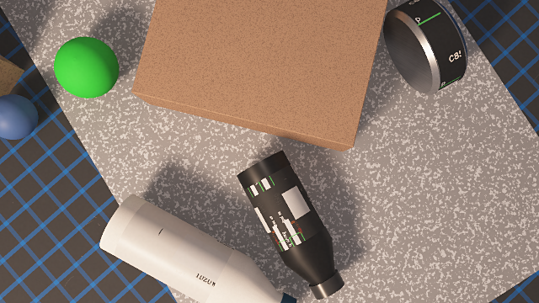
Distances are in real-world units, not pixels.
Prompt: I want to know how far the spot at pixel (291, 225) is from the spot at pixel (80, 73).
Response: 22.8 cm

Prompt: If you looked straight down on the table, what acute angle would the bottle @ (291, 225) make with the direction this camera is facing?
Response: 29°

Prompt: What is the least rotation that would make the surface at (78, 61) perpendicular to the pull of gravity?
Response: 8°

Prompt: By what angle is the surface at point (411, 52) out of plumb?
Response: 0°

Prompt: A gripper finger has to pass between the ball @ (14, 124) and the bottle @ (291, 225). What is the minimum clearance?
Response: 19.7 cm

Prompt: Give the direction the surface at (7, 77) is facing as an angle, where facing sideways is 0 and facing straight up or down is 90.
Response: 0°

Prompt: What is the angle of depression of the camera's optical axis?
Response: 86°

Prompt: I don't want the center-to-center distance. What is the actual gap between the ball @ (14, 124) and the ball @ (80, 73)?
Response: 3.5 cm

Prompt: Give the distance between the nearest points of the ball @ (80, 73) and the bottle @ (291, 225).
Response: 14.4 cm

